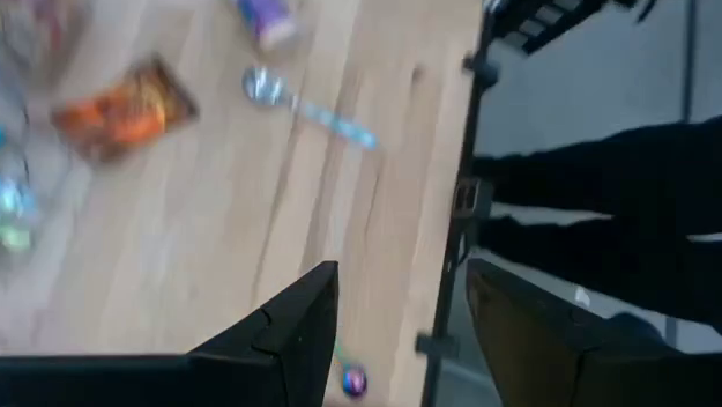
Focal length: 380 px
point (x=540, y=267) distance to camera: 1.106m.
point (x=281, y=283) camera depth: 0.429m.
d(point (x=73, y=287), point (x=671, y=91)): 2.565m.
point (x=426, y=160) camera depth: 0.503m.
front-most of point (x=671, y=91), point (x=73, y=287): Point (x=73, y=287).
